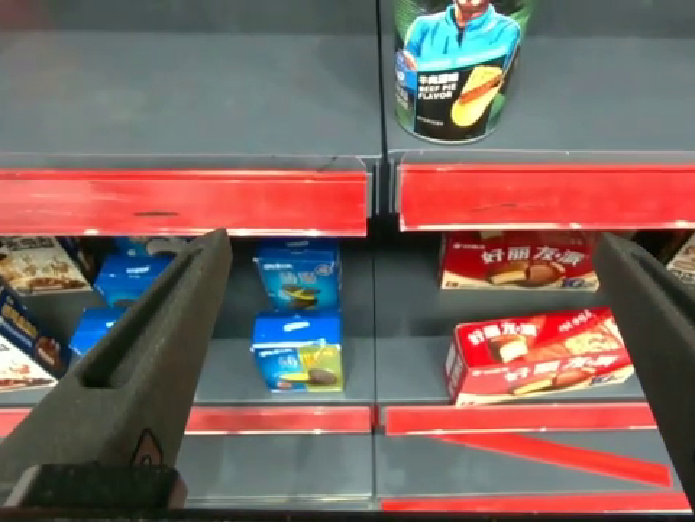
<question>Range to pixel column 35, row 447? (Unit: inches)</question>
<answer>About 2.7 in.</answer>
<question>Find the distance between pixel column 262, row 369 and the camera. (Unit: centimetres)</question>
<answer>About 56.0 cm.</answer>
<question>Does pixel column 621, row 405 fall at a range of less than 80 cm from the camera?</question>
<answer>Yep.</answer>
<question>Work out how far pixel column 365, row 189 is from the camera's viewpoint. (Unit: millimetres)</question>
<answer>About 278 mm.</answer>
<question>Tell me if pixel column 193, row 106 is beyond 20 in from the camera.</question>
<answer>Nope.</answer>
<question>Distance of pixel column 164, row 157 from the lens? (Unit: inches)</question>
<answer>About 11.2 in.</answer>
